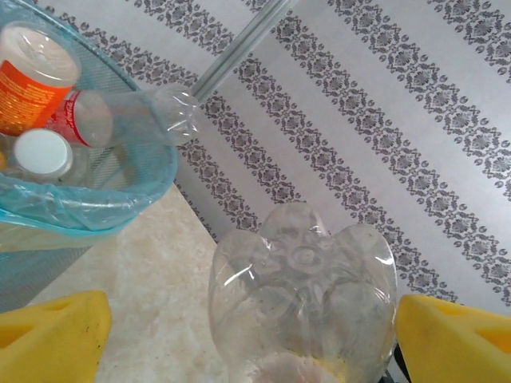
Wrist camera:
Give me the fingertip distance to the orange label at (x=29, y=101).
Options: 269 millimetres | 542 millimetres | 133 millimetres
269 millimetres

